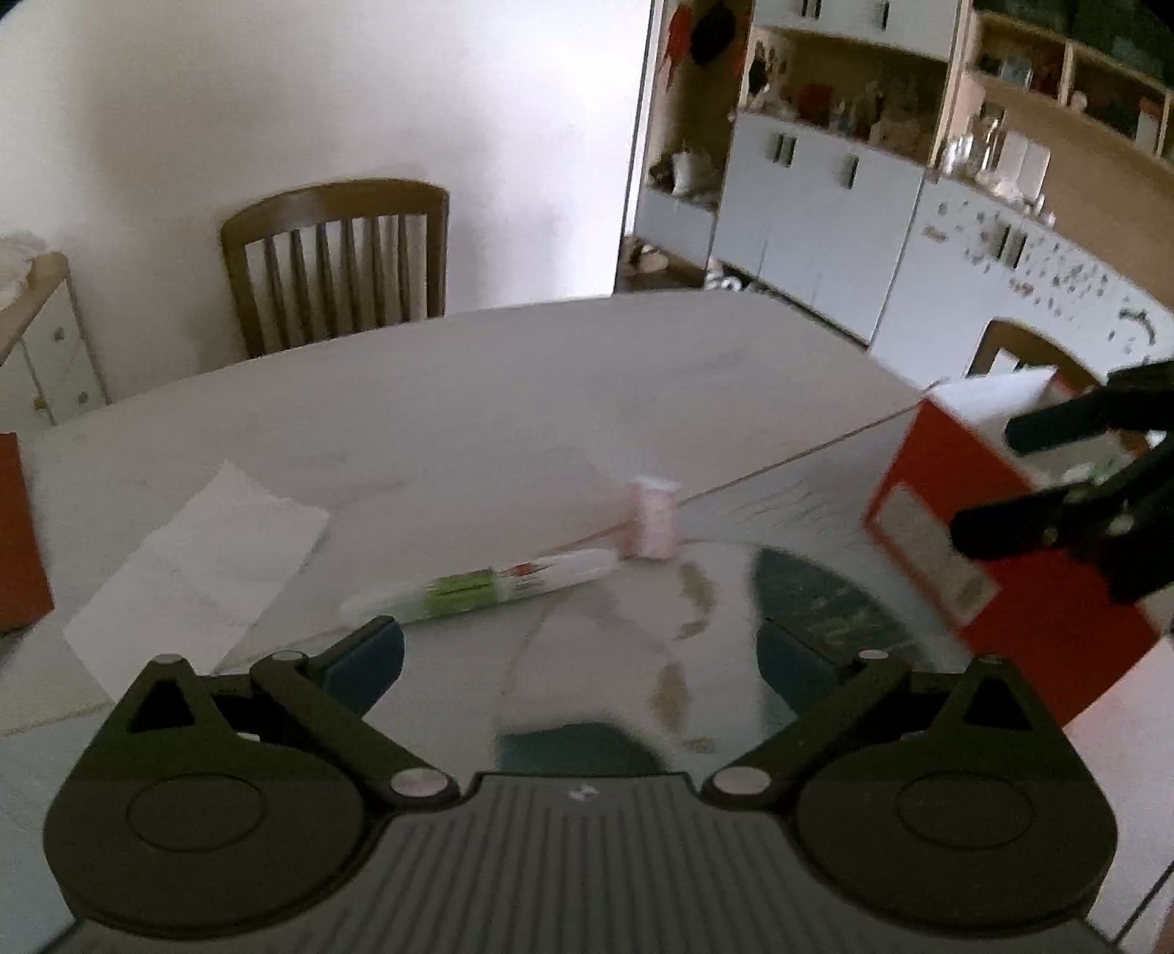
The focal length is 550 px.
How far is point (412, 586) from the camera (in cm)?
25.2
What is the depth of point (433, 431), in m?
0.367
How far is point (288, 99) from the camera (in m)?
0.704
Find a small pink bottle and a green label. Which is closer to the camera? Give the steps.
Small pink bottle: at (652, 516), depth: about 29.5 cm
Green label: at (486, 584), depth: about 26.0 cm
Comparison: 26.0 < 29.5
Answer: green label
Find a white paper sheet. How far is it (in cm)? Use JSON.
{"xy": [199, 566], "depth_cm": 25.7}
